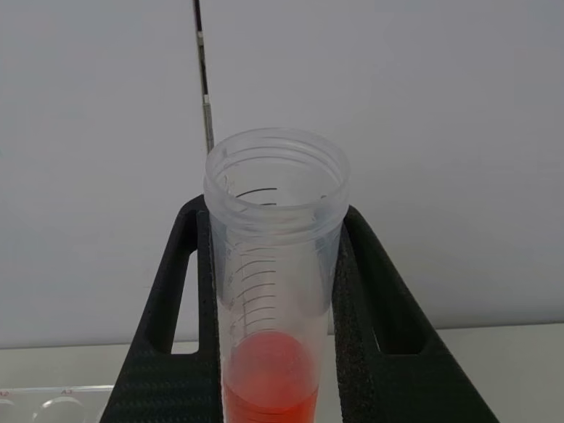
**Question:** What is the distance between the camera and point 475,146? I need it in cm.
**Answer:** About 31.7 centimetres

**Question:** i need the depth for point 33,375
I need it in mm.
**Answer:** About 350 millimetres

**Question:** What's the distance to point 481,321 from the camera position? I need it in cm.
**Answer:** About 42.1 centimetres

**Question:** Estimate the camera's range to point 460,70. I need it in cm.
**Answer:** About 28.8 centimetres

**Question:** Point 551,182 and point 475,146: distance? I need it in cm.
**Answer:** About 6.7 centimetres

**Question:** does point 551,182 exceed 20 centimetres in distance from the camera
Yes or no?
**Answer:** Yes

